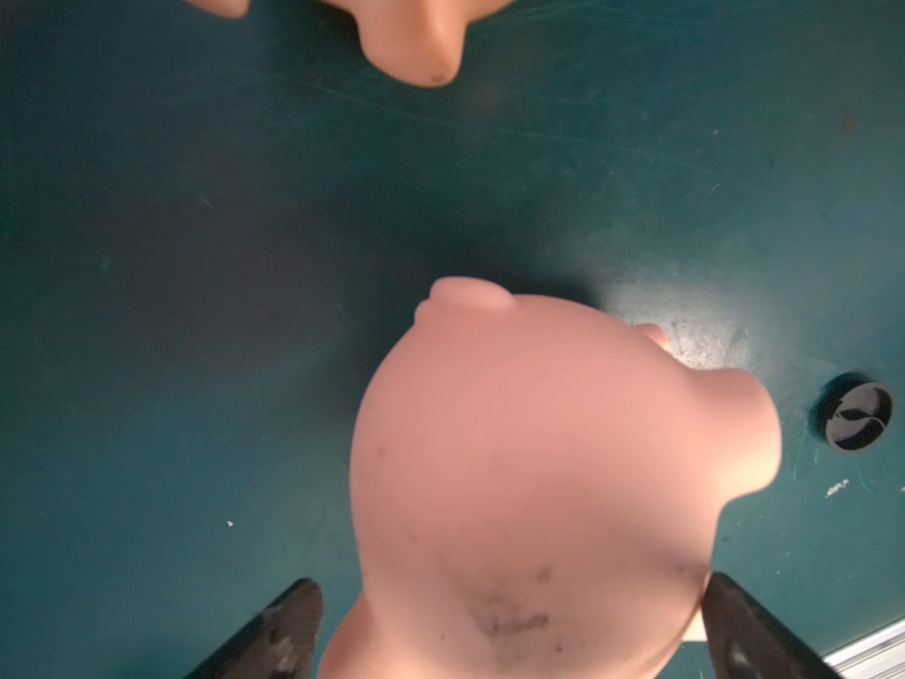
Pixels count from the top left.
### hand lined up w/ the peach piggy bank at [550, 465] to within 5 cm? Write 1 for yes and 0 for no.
1

